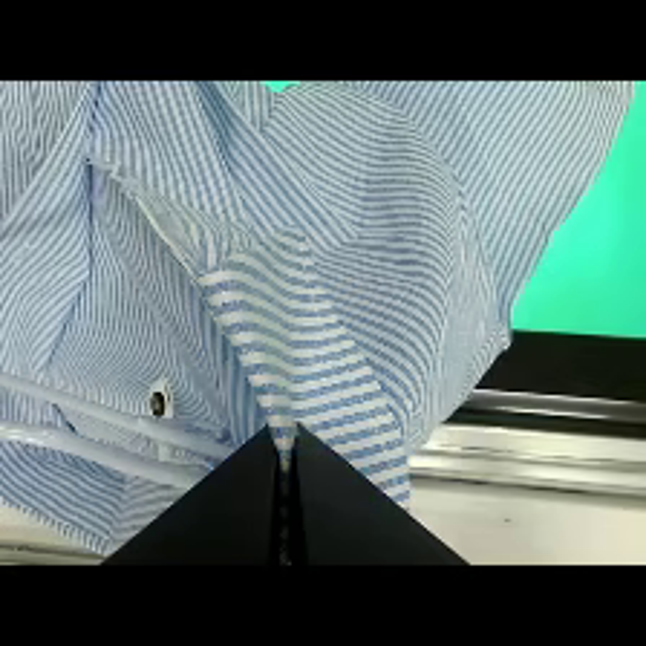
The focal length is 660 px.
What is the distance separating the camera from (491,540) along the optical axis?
1.483 ft

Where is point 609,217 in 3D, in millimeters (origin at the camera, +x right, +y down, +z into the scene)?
(196, -84, 394)

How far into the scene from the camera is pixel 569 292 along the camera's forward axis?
407 millimetres

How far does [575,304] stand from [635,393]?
0.069 metres

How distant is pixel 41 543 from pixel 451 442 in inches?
12.59

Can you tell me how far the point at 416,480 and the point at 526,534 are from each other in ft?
0.266

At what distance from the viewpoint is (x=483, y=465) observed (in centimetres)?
44.2

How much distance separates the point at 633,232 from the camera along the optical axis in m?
0.394

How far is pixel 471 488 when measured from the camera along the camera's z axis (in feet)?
1.467

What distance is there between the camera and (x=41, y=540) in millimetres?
513

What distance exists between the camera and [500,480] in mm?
442

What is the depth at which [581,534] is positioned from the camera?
0.441m

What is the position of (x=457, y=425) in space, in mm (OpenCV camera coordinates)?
(118, 44, 440)

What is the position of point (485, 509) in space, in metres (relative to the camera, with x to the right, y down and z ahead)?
(0.139, 0.102, 0.448)

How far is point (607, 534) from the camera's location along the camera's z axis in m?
0.438

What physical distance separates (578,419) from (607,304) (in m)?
0.076

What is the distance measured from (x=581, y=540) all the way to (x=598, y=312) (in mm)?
154
